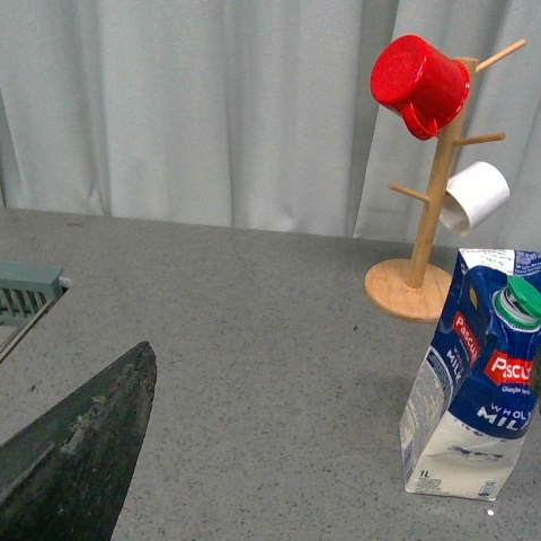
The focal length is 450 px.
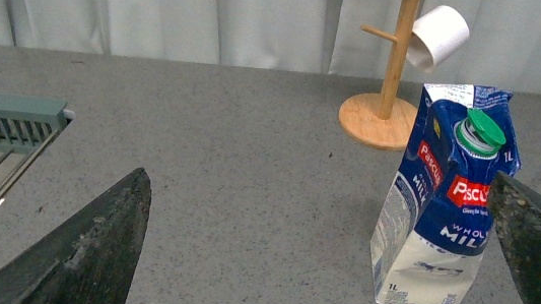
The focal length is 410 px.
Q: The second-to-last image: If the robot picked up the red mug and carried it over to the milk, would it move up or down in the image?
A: Down.
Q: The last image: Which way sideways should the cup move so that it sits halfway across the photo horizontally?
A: Left.
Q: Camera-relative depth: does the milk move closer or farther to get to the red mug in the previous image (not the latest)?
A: Farther.
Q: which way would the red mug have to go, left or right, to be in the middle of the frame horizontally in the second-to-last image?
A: Left.
